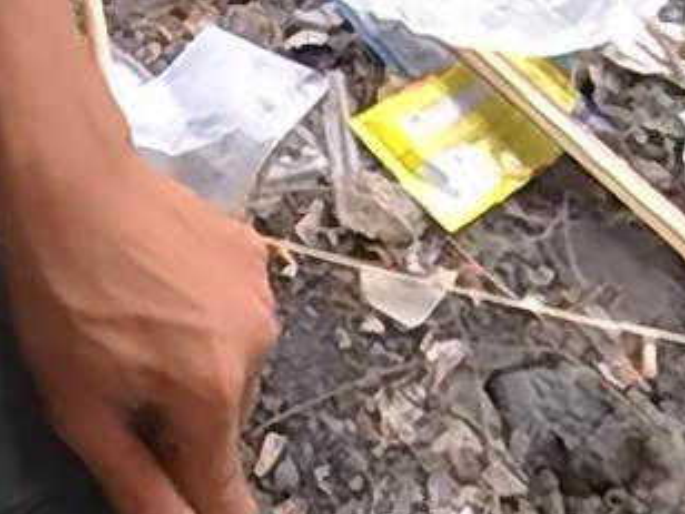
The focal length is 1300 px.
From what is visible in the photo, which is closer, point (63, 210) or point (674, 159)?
point (63, 210)

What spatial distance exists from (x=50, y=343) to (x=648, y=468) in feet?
1.603

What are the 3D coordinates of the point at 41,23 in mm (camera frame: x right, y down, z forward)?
(-103, -80, 433)

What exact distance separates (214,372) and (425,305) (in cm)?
43.7

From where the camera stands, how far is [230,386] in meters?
0.425

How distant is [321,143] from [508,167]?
12.8 centimetres

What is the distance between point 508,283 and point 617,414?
0.106 metres

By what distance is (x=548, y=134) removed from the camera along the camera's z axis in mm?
895

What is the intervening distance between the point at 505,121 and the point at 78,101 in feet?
1.660

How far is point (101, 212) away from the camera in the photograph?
430 millimetres

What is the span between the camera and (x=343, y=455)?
31.56 inches

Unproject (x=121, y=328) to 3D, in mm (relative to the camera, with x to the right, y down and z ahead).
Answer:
(-72, 23, 424)

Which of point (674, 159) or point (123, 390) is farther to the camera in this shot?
point (674, 159)

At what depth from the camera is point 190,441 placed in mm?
441

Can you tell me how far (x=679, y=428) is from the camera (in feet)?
2.762

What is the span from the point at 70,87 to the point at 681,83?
0.604 m

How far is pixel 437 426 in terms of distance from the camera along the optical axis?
0.819 metres

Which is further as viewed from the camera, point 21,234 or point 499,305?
point 499,305

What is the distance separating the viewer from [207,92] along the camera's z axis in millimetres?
849

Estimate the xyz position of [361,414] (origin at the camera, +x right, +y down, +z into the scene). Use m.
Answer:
(0.010, 0.096, 0.816)

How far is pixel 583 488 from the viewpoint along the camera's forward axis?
810mm
